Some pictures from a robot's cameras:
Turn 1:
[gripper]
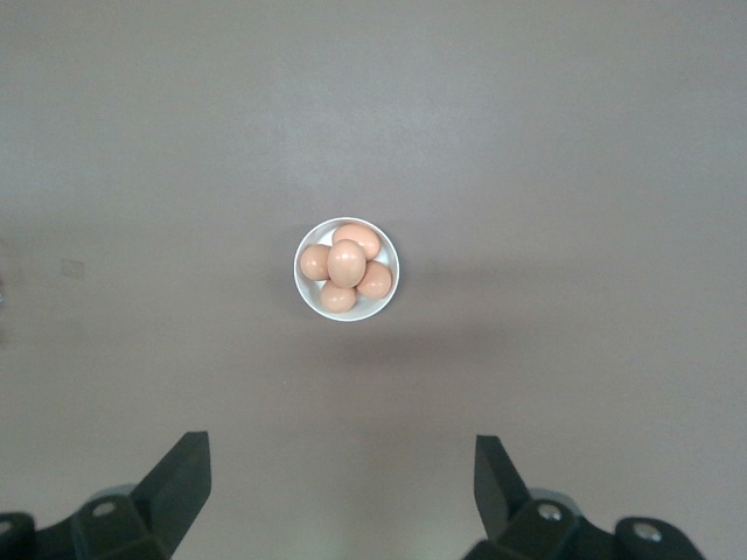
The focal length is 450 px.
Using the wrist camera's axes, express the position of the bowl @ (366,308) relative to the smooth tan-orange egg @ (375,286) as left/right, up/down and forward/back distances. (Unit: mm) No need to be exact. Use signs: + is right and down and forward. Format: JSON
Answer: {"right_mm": -10, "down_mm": 26, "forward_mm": 18}
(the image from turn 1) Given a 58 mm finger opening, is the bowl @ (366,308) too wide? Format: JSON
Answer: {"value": true}
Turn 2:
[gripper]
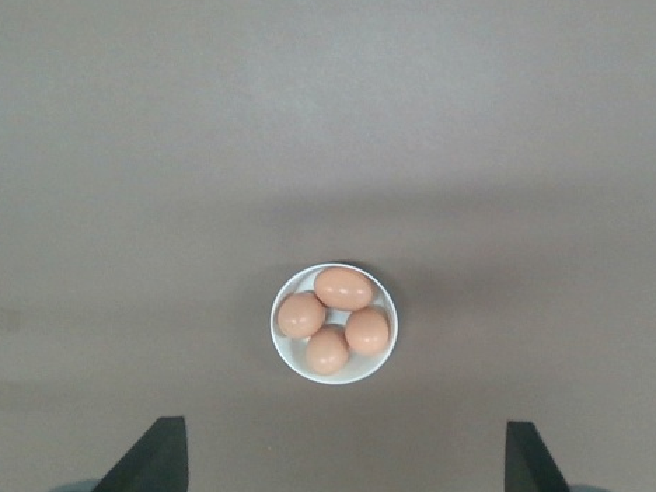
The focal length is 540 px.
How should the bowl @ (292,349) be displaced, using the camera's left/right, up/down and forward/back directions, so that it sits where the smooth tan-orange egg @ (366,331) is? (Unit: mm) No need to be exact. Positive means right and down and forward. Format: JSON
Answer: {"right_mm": 73, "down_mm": -21, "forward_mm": -19}
